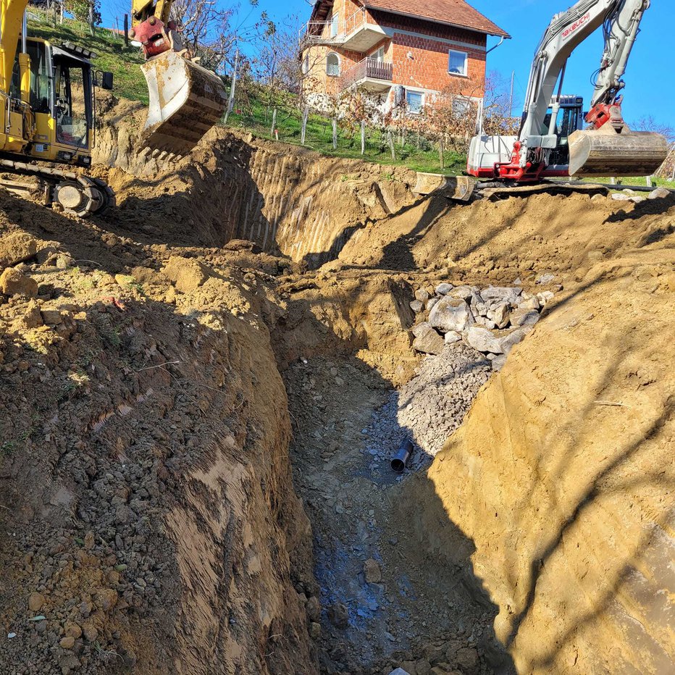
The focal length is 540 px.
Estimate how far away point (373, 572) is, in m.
5.75
